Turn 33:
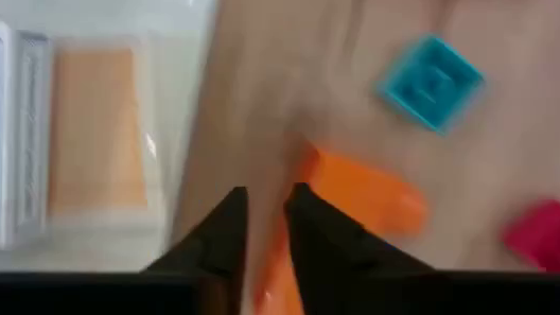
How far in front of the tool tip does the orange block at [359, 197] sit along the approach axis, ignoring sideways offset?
3.5 cm
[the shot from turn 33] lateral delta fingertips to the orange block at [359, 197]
right: 4.3 cm
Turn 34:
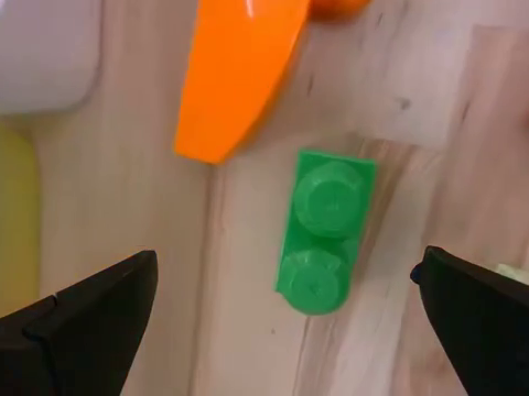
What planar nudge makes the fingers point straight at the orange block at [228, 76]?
left: 2.0 cm, up: 5.4 cm
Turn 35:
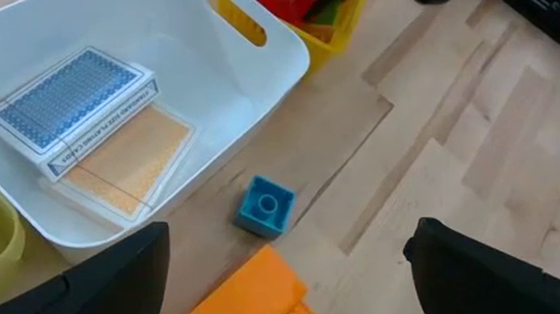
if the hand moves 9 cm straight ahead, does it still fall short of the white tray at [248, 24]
yep
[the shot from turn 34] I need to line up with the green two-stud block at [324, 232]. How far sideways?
right: 1.5 cm
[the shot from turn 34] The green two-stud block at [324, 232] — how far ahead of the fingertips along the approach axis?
2.0 cm
